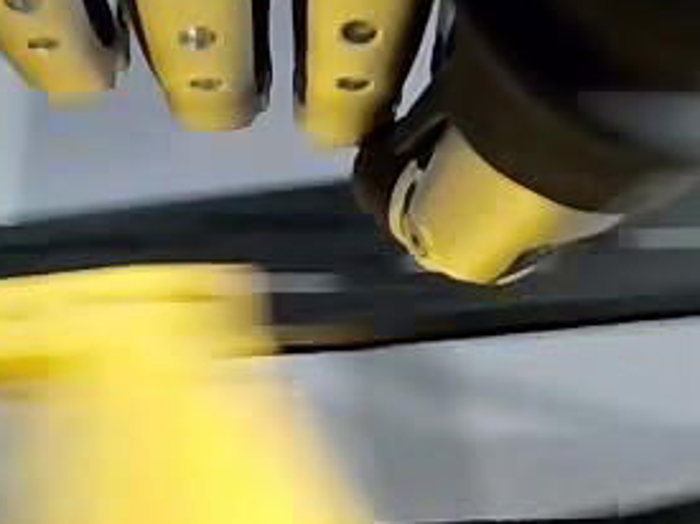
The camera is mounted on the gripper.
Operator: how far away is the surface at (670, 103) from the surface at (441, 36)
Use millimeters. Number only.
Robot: 42
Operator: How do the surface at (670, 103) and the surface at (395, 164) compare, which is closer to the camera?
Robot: surface at (670, 103)
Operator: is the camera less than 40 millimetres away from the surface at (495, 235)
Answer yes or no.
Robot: no
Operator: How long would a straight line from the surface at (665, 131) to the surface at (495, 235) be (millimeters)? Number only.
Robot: 30
